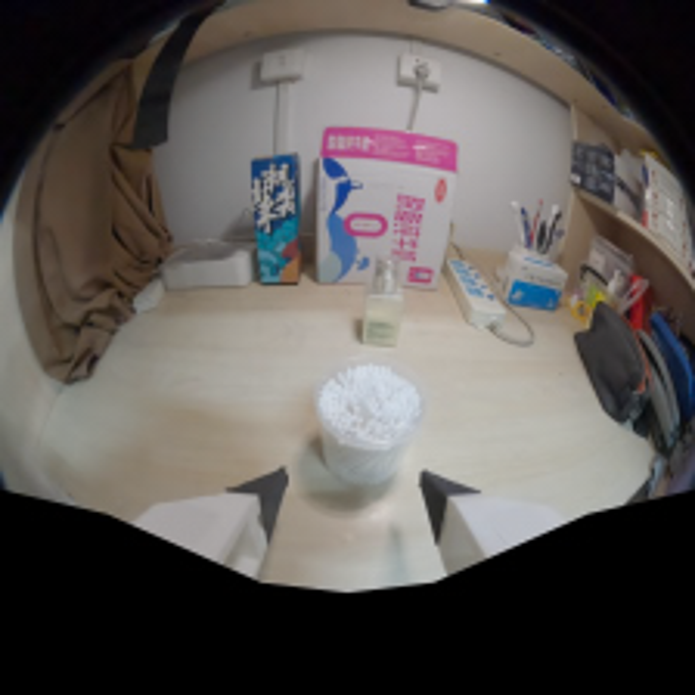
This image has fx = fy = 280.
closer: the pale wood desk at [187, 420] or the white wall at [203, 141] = pale wood desk
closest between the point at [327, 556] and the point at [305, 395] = point at [327, 556]
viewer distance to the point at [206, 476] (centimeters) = 21
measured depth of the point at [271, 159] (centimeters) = 33
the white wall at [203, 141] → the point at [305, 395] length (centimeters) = 62
